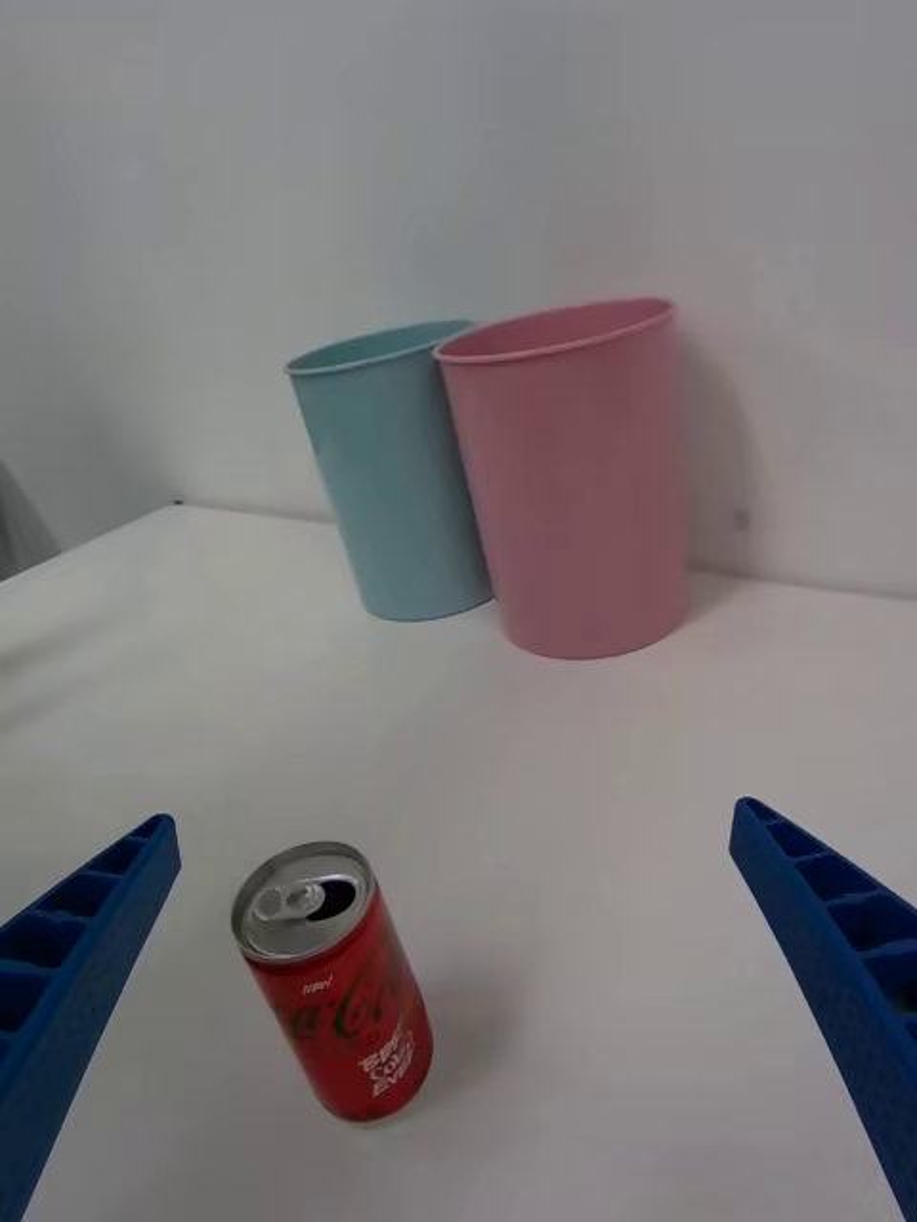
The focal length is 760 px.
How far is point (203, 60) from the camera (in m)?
0.70
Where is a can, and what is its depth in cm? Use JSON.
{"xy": [339, 990], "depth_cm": 25.2}
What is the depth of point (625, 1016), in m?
0.31
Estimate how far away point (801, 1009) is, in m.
0.29
